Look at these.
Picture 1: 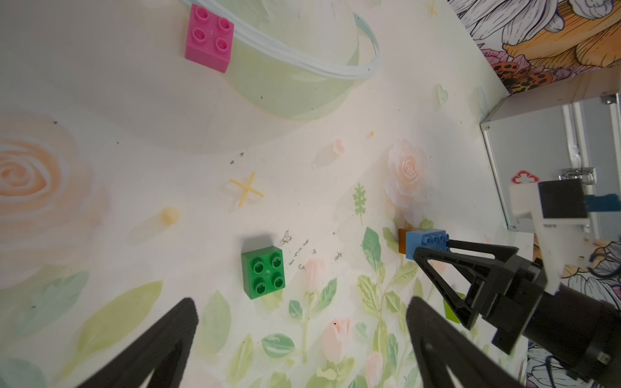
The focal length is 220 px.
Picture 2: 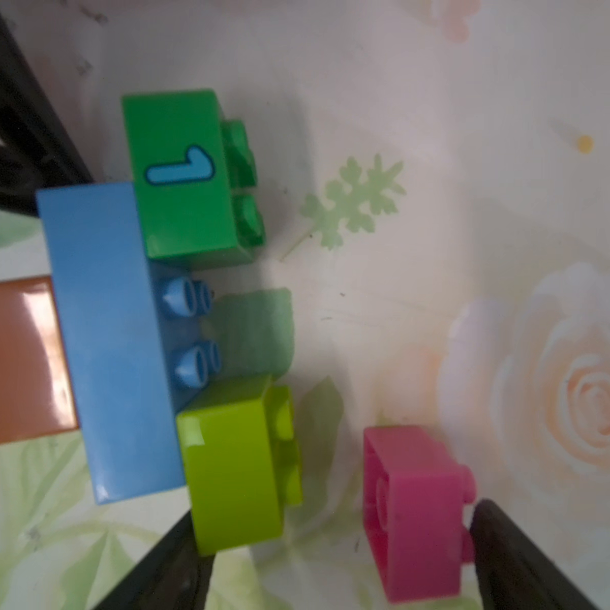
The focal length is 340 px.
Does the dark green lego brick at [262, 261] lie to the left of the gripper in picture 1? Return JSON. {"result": true}
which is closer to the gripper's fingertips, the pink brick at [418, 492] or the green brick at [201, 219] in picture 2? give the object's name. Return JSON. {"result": "pink brick"}
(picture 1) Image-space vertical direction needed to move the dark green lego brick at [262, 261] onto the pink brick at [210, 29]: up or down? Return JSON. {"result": "up"}
